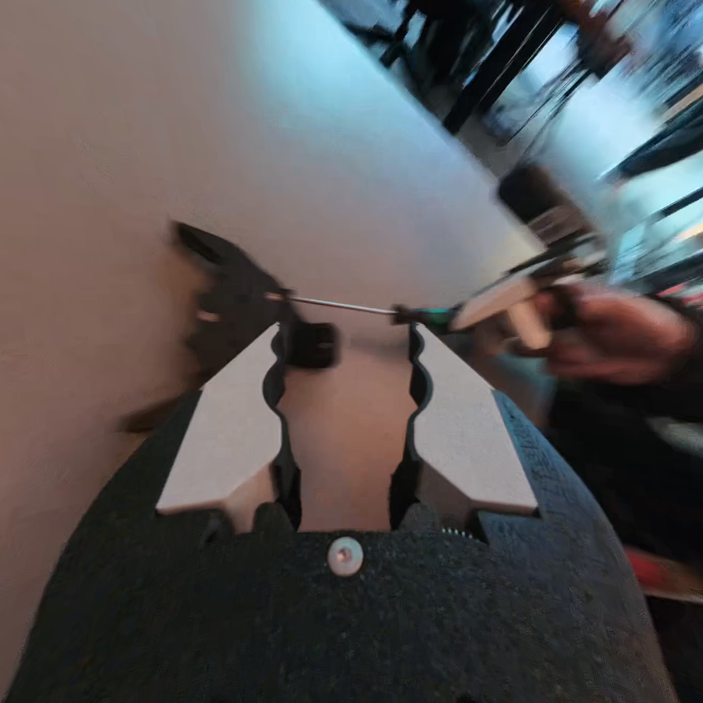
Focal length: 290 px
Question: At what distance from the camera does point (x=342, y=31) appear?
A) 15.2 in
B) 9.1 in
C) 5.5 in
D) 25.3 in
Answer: A

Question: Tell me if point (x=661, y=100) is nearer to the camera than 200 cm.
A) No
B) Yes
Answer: A

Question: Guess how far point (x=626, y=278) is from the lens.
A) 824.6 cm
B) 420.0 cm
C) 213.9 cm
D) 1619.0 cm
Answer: C

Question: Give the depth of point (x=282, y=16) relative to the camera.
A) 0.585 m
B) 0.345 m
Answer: B

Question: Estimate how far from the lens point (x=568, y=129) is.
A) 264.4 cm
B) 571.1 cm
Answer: A

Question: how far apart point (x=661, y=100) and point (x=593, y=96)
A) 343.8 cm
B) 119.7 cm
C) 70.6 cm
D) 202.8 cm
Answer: B

